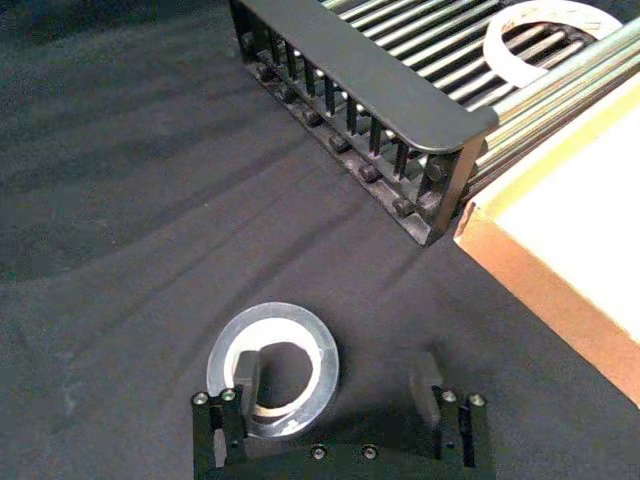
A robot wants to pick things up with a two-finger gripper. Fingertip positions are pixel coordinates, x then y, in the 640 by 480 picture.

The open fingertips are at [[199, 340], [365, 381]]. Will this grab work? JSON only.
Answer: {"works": true}

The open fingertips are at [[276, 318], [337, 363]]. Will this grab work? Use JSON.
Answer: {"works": false, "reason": "too_narrow"}

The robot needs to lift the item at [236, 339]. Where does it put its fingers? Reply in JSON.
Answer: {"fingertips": [[276, 369], [345, 321]]}

